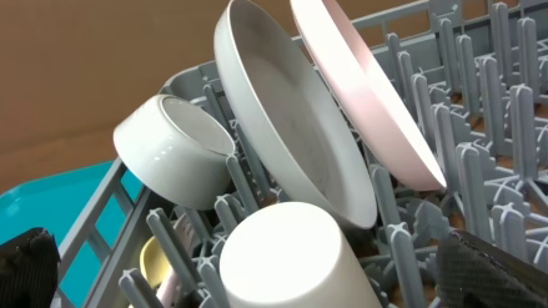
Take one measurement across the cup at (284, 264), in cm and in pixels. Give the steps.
Actual size ≈ 5.9 cm
Edge pixels: (220, 264), (360, 264)
Size in pixels = 360 − 220 = 140 px
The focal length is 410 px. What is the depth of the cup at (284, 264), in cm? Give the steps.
Distance from the camera = focal length × actual size ÷ size in pixels = 410 × 5.9 ÷ 140 = 17.3 cm
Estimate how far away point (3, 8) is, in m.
0.674
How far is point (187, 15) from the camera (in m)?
0.617
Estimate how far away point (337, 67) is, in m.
0.222
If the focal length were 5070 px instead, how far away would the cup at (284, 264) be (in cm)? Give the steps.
Distance from the camera = focal length × actual size ÷ size in pixels = 5070 × 5.9 ÷ 140 = 213.7 cm
